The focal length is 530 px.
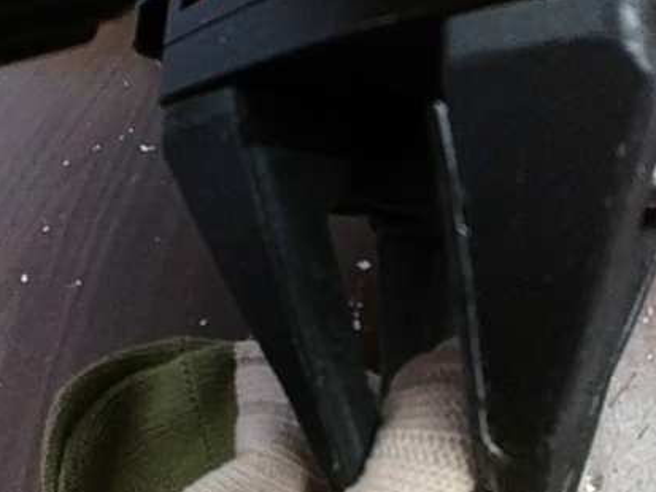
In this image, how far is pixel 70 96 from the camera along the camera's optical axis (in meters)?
0.23

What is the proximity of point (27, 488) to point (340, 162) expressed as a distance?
0.407 feet

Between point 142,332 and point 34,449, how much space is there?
0.05 m

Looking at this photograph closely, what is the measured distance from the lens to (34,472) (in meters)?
0.13

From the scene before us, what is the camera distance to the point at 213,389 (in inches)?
4.43

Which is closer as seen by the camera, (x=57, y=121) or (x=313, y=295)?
(x=313, y=295)

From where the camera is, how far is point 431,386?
0.251 feet

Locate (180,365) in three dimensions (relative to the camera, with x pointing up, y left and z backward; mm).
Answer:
(-26, 33, -113)

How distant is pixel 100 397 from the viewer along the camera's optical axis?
0.356ft

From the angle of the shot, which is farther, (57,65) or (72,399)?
(57,65)

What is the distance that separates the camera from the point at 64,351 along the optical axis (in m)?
0.15

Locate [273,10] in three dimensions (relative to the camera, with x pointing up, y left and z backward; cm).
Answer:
(2.9, 0.7, -6.2)

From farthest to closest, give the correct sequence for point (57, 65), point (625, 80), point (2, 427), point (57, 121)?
point (57, 65) > point (57, 121) > point (2, 427) > point (625, 80)

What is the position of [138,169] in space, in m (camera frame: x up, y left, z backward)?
(0.029, 0.070, -0.190)

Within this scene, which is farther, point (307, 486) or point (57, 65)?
point (57, 65)

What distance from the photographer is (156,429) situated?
4.24 inches

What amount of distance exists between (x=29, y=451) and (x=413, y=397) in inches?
4.63

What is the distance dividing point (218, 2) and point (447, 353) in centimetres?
6.3

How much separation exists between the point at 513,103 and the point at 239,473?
0.08 metres

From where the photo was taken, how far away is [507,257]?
4.9 cm

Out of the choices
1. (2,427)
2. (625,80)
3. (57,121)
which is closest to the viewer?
(625,80)

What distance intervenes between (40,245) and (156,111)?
0.07 metres

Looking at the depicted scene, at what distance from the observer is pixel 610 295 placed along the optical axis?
0.05 m
